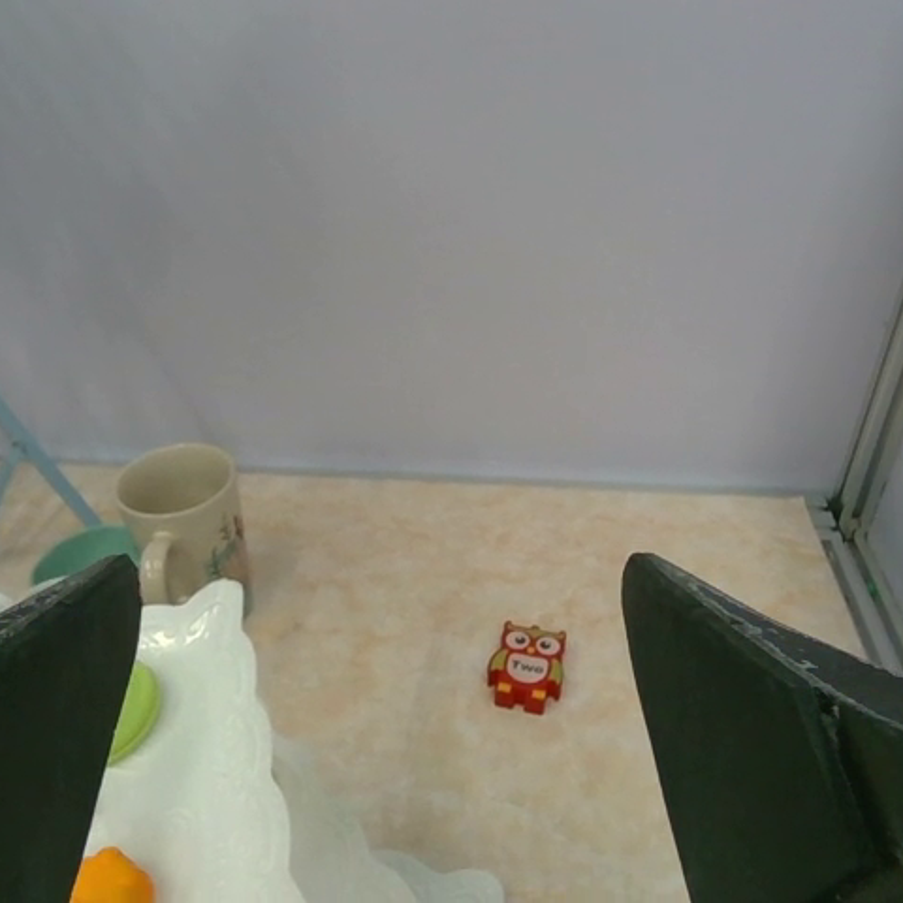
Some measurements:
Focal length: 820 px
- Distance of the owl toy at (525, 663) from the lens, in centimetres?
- Looks like 60.5 cm.
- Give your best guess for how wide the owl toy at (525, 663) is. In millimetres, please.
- About 53 mm across.
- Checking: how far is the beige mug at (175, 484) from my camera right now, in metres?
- About 0.650 m from the camera.
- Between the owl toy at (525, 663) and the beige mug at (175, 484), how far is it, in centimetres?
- 30.6 cm or so.
